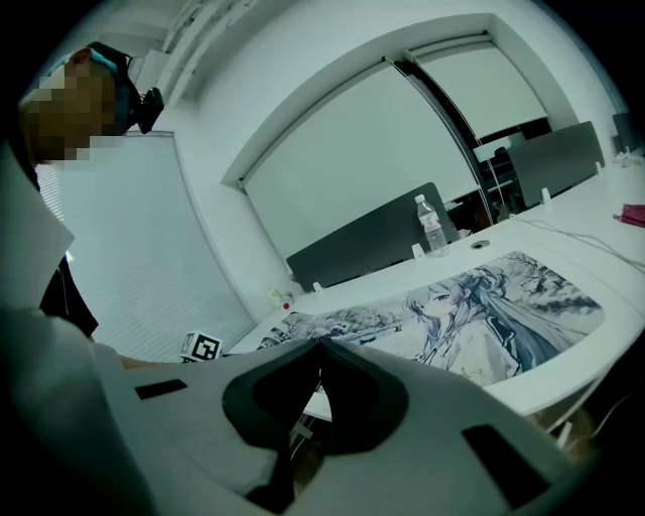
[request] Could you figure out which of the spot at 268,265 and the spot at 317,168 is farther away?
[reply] spot at 268,265
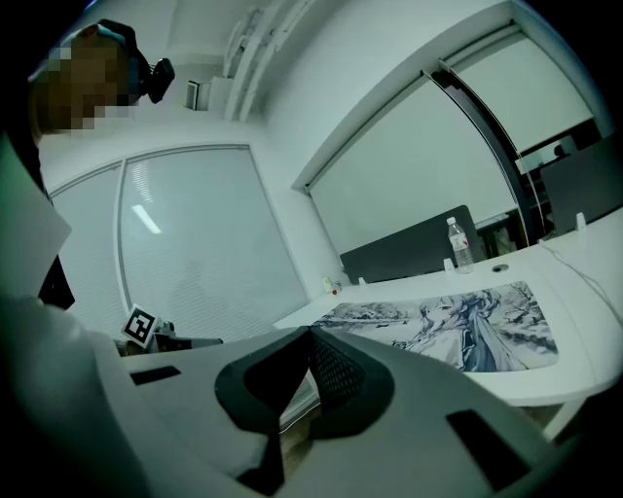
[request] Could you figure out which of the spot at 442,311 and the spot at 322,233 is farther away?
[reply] spot at 322,233
